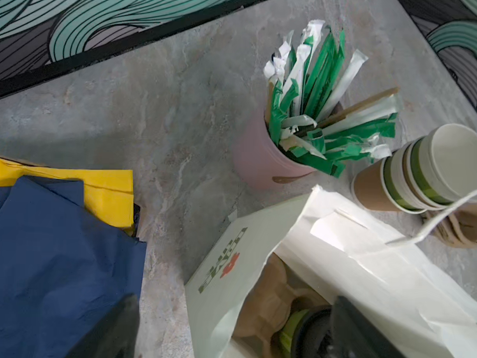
Horizontally, the white paper bag seen at (324, 235) is offset from the gripper to the right.
The gripper's remaining advance to be level with the white paper bag seen at (324, 235) is 9.0 centimeters.
The left/right gap between the gripper fingers and the blue cloth seen at (51, 268) measures 20.4 centimeters left.
